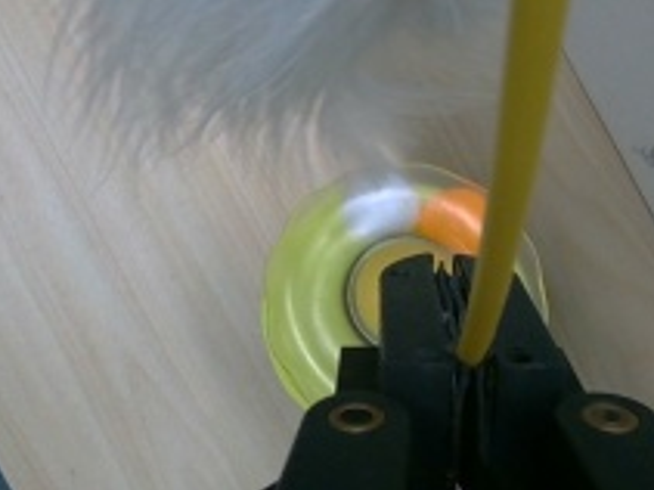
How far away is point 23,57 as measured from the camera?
286 mm

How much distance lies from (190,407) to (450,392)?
205 mm

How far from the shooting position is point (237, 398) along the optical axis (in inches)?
10.65

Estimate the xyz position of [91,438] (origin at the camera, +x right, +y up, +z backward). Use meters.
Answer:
(-0.092, -0.077, -0.271)

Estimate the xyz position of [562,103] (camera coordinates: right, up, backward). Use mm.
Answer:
(99, 59, -277)

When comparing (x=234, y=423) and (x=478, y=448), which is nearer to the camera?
(x=478, y=448)

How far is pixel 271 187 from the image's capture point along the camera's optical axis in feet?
0.912

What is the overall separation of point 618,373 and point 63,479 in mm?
227

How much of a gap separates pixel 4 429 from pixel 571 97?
0.871 feet

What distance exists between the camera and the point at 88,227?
0.279 meters

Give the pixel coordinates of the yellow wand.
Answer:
(522, 131)

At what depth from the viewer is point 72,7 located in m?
0.287

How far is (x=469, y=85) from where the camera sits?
27.4cm

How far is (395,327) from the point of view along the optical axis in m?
0.095

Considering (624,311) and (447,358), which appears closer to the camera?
(447,358)

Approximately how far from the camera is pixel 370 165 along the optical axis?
277 mm

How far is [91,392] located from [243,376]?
6.0 cm
